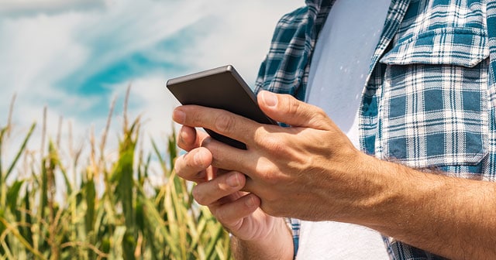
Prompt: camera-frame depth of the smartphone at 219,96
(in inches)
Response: 30 in

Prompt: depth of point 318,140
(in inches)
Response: 29 in

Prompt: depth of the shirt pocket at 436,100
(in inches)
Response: 35 in

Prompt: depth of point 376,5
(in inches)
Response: 41 in

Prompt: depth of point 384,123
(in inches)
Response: 36 in

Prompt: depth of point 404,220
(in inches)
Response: 31 in

